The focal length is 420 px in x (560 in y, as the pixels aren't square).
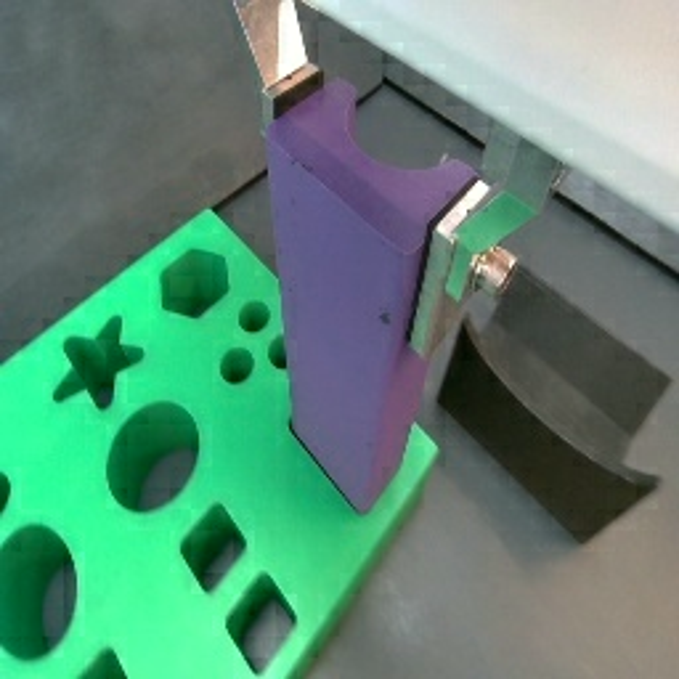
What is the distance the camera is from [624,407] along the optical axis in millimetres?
294

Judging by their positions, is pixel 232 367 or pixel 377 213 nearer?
pixel 377 213

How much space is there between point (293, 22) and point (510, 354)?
26.0 cm

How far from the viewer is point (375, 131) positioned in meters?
0.467

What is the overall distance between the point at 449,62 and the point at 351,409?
0.113 m

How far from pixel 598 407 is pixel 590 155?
291 mm

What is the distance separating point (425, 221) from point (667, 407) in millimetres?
310

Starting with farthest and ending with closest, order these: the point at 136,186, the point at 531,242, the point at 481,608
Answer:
the point at 531,242, the point at 136,186, the point at 481,608

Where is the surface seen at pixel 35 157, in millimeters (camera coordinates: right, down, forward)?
(-226, -106, 314)

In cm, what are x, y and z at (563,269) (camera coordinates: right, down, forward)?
(21.1, -5.0, 37.6)

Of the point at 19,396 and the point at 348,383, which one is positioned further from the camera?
the point at 19,396

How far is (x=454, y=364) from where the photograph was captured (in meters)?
0.280

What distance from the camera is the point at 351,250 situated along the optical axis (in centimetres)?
12.0

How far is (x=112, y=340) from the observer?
286 mm

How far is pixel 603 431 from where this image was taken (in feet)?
0.968

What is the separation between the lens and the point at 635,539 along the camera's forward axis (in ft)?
0.882

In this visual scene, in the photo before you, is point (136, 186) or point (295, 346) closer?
point (295, 346)

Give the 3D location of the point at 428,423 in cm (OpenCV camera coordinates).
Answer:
(7.1, 4.4, 30.4)

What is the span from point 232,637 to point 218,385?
0.106 m

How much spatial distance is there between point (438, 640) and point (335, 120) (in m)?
0.222

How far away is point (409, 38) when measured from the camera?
7.5cm

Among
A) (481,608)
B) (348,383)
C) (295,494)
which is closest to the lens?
(348,383)

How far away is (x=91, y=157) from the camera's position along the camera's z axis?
336 mm
